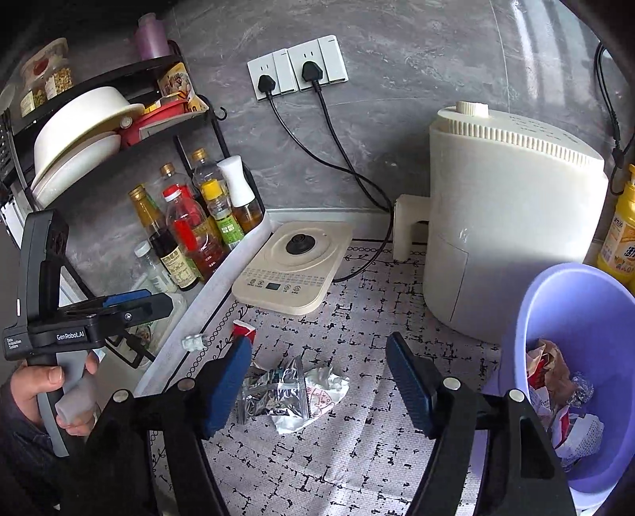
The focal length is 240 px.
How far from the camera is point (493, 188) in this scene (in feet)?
0.49

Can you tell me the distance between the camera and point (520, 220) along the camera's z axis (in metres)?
0.14

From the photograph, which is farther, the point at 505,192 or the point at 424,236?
the point at 424,236

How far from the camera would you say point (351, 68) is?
282 mm

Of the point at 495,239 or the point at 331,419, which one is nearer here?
the point at 495,239

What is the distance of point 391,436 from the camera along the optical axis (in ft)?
0.70

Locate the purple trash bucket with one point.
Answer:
(595, 310)

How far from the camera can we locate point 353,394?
0.863 ft

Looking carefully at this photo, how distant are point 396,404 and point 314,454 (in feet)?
0.36

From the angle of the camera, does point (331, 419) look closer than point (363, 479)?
No

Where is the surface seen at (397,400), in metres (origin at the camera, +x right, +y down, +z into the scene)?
(0.092, 0.148, 0.243)

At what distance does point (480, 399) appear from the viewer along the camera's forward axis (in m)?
0.07

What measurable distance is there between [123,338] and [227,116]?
51.6 centimetres

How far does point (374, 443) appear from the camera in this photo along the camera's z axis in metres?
0.21

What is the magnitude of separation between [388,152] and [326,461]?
455 mm

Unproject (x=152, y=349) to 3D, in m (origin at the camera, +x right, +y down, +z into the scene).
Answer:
(-0.298, 0.139, 0.353)

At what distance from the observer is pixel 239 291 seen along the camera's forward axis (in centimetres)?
40.4

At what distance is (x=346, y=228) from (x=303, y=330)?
0.23 m
